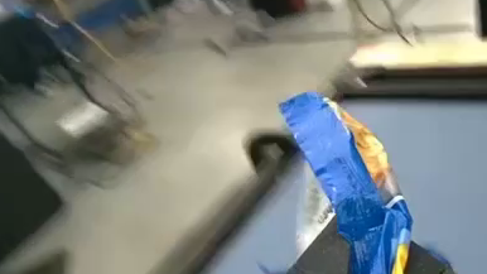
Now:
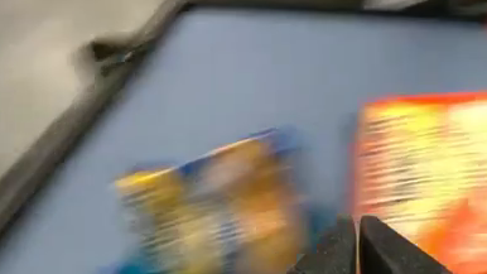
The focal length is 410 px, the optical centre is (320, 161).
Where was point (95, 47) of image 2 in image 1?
[261, 139]
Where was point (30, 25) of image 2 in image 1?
[219, 115]
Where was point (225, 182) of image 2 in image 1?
out of view
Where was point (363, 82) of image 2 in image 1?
out of view
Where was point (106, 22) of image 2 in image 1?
[276, 110]
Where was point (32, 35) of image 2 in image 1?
[219, 123]
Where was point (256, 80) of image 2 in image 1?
[410, 172]
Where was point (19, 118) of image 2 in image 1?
[201, 192]
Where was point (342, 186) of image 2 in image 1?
out of view
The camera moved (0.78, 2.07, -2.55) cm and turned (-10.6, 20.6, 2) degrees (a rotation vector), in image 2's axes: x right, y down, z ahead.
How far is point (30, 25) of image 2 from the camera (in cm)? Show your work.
Same point in image 1: (219, 115)
Lens distortion: small
Corrected for the turn = (219, 115) rotated by (10.6, -20.6, -2) degrees = (26, 26)
Parallax in x = 26 − 30 = -4 px, too small to triangulate
Depth ≈ 222.9 cm
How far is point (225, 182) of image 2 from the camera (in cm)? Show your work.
Same point in image 1: out of view, so can't triangulate
Depth ≈ 25.4 cm
